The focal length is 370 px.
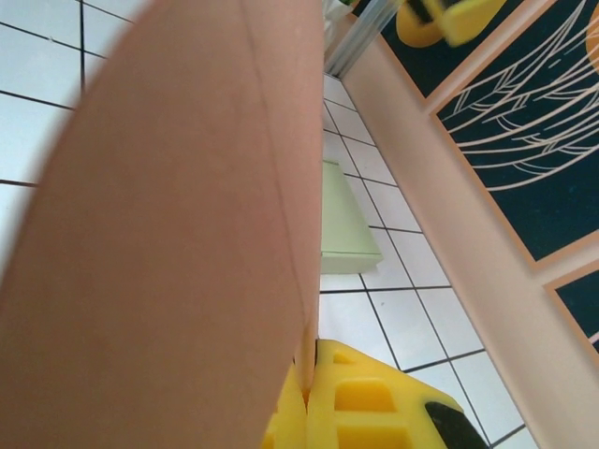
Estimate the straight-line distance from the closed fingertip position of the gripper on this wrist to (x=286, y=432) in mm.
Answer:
38

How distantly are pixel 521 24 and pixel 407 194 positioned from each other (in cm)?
31.1

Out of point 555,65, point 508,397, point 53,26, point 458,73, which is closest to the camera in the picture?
point 53,26

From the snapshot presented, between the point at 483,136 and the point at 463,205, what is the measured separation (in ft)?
0.379

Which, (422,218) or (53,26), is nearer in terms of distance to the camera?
(53,26)

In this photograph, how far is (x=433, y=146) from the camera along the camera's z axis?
66.4cm

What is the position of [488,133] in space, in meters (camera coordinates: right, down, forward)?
(0.304, -0.153, 0.590)

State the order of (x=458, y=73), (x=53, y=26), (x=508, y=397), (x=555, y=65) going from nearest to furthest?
(x=53, y=26)
(x=508, y=397)
(x=555, y=65)
(x=458, y=73)

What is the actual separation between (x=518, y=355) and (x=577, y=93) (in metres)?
0.374

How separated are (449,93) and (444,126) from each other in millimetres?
60

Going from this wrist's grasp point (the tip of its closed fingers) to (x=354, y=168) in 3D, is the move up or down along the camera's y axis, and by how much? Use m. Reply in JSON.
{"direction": "up", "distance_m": 0.133}

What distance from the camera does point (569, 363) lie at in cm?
47.8

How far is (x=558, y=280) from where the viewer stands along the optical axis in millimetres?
497

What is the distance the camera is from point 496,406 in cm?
46.5

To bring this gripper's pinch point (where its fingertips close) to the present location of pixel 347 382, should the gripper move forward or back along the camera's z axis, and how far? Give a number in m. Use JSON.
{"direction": "back", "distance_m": 0.023}

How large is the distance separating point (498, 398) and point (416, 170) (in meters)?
0.392

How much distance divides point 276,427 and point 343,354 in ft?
0.093

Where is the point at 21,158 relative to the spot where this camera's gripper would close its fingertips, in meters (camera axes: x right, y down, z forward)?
(-0.225, -0.091, 0.201)

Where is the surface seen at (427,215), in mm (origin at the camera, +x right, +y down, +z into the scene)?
(226, -23, 650)

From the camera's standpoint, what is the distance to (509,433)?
44.9 cm

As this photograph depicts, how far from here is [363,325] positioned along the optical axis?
1.350 ft

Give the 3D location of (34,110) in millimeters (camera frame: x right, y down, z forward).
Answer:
(-236, -105, 327)

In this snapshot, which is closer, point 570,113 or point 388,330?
point 388,330

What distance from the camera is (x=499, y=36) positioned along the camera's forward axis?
1.937ft

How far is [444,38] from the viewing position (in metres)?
0.669

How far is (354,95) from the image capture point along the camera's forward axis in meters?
0.825
